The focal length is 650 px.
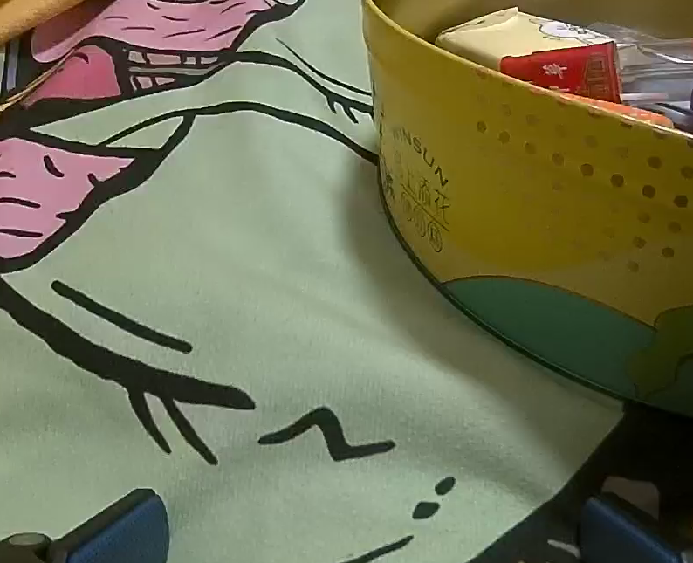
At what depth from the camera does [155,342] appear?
18.0 centimetres

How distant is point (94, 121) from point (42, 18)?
15.4 centimetres

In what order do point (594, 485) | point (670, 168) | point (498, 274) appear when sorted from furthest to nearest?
point (498, 274)
point (594, 485)
point (670, 168)

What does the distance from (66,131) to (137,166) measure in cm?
5.8

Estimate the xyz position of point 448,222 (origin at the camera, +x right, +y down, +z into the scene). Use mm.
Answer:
(29, -17, 183)

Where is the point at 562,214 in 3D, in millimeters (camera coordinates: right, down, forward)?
(50, -16, 146)

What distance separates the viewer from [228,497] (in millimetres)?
150

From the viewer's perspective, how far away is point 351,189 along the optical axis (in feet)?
0.777

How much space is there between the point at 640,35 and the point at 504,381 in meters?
0.218

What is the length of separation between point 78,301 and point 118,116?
0.129 meters

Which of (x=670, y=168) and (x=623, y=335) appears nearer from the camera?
(x=670, y=168)

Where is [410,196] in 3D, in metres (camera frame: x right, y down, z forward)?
(0.020, -0.027, 0.201)

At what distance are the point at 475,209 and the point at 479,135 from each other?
0.077 feet

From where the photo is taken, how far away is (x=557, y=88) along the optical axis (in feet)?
0.742

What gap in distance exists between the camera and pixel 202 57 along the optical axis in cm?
33.0

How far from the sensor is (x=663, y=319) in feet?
0.470

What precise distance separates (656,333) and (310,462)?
9.1cm

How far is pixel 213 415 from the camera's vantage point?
166mm

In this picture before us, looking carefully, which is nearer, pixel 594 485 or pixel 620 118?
pixel 620 118

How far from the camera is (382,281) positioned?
199 millimetres

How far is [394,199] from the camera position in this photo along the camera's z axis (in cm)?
21.9

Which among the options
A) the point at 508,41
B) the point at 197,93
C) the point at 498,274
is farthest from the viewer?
the point at 197,93

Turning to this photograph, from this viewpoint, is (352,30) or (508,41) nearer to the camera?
(508,41)
